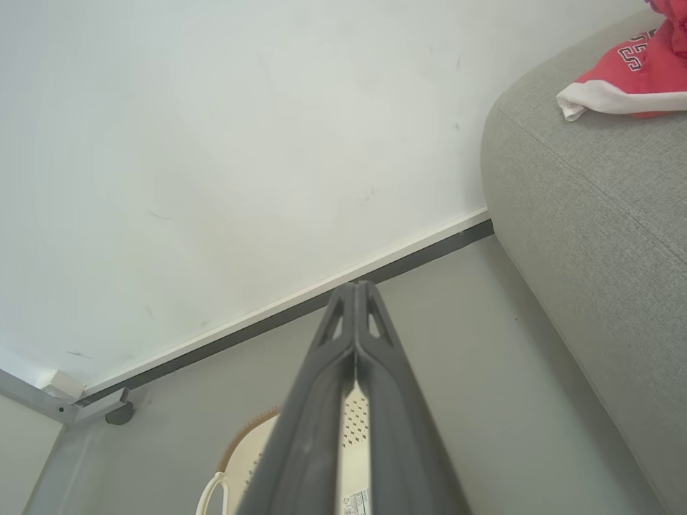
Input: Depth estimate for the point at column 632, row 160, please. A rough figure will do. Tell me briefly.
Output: The distance from the camera to the point at column 632, row 160 is 10 inches.
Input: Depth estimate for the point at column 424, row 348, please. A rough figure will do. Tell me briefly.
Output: The distance from the camera to the point at column 424, row 348 is 25 inches.
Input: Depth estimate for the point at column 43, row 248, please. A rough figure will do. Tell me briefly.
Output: The distance from the camera to the point at column 43, row 248 is 29 inches.
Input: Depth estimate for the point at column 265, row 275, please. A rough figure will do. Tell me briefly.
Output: The distance from the camera to the point at column 265, row 275 is 31 inches.
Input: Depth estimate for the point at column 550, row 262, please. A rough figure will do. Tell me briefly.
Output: The distance from the camera to the point at column 550, row 262 is 14 inches.
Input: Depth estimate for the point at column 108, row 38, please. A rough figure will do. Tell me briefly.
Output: The distance from the camera to the point at column 108, row 38 is 21 inches.
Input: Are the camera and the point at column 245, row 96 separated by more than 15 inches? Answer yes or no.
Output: yes
